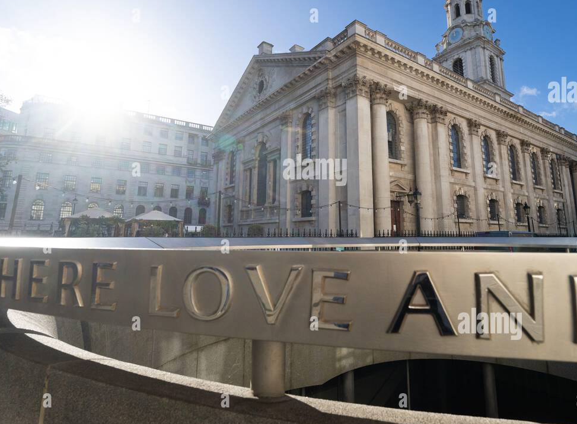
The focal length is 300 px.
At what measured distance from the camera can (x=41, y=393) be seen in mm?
2137

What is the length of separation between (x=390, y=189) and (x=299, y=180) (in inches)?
243

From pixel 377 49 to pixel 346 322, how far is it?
63.0ft

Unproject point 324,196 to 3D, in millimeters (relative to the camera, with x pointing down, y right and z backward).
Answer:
(-932, 2172, -17758)

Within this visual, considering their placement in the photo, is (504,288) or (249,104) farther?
(249,104)

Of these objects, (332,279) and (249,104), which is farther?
(249,104)

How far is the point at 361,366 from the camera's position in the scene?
6.81 m

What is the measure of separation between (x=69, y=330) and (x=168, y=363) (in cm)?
143

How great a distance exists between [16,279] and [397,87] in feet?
66.3

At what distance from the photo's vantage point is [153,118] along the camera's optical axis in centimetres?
4997

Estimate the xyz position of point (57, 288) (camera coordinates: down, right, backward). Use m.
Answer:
(0.44, -1.36, -1.95)

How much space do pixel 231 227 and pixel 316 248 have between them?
83.1ft

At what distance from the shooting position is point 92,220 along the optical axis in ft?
73.4

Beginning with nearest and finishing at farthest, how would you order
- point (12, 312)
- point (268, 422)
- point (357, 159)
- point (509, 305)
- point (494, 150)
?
point (509, 305) → point (268, 422) → point (12, 312) → point (357, 159) → point (494, 150)

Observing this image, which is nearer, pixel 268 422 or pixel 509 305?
pixel 509 305

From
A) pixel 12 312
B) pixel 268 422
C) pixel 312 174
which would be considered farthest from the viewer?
pixel 312 174

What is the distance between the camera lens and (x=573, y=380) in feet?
16.1

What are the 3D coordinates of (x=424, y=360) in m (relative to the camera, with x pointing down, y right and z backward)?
(3.49, 3.24, -7.09)

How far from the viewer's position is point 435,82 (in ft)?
65.2

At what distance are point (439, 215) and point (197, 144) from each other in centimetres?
4427

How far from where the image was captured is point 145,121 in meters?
49.6

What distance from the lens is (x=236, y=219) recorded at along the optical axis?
27.8m

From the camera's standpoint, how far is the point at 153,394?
5.80 feet
